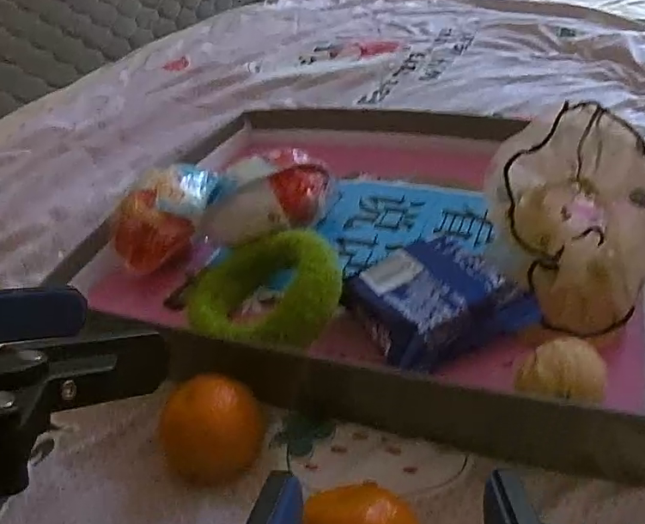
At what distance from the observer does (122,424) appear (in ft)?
0.68

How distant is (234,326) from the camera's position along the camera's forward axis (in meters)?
0.21

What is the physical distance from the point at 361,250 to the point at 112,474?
0.534 feet

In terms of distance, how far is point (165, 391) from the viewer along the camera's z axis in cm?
22.0

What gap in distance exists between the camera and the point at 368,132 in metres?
0.37

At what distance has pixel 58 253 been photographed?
334mm

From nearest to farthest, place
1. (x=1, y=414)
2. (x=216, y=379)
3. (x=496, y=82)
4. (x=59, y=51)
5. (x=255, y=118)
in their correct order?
(x=1, y=414), (x=216, y=379), (x=255, y=118), (x=496, y=82), (x=59, y=51)

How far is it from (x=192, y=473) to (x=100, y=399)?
0.192 feet

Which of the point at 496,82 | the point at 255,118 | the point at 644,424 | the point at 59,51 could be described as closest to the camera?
the point at 644,424

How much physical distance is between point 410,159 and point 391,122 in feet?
0.11

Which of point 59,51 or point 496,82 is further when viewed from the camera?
point 59,51

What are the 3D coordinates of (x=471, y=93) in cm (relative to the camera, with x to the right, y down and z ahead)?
(12.9, -15.7, 44.9)

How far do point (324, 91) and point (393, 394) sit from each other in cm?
38.1

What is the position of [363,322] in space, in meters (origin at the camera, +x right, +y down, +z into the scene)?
(0.017, 0.025, 0.217)

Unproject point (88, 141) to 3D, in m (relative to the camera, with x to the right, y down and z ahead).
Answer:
(-0.238, -0.128, 0.491)

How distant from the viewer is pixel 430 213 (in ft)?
0.97

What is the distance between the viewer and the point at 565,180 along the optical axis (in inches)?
8.48

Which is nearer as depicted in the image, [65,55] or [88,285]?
[88,285]

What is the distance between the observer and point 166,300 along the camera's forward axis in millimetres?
273

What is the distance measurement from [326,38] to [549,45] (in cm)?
27.4

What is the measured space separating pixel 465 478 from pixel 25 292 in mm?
171

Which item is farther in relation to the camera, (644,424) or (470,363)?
(470,363)

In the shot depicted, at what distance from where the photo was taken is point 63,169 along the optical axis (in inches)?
17.53
